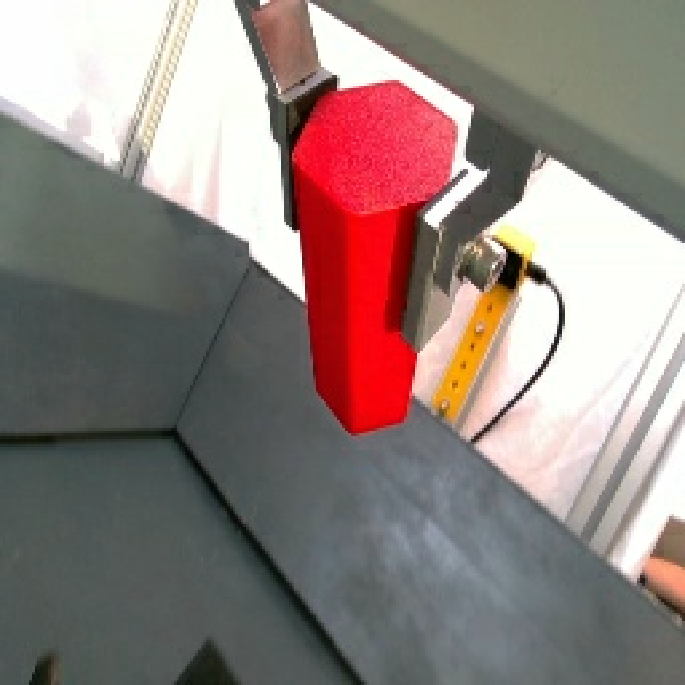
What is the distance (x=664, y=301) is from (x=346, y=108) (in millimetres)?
464

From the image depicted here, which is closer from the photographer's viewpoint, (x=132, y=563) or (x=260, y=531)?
(x=132, y=563)

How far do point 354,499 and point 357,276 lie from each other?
30.1 centimetres

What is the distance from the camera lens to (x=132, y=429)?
0.408 meters

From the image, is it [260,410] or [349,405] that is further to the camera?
[260,410]

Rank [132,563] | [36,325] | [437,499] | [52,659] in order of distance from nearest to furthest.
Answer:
[52,659] → [132,563] → [36,325] → [437,499]

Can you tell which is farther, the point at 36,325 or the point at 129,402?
the point at 129,402

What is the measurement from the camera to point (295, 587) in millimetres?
360

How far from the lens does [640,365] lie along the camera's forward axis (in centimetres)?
44.6

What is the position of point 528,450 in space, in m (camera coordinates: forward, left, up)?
(0.491, -0.229, -0.093)

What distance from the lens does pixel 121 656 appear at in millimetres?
249

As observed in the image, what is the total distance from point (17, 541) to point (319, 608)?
221 mm

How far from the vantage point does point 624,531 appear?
1.344 ft

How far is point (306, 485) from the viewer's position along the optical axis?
1.344ft

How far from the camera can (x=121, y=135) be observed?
0.859 meters

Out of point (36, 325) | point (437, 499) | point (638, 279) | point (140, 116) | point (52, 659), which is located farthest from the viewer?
point (140, 116)

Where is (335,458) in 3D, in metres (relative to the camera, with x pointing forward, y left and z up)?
(0.425, -0.001, -0.086)

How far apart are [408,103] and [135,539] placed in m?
0.309

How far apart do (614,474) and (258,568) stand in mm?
358

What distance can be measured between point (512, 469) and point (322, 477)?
0.784ft

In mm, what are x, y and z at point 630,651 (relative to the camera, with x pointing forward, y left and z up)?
(330, -234, -182)

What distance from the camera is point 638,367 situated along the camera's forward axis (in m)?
0.447

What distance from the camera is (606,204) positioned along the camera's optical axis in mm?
478
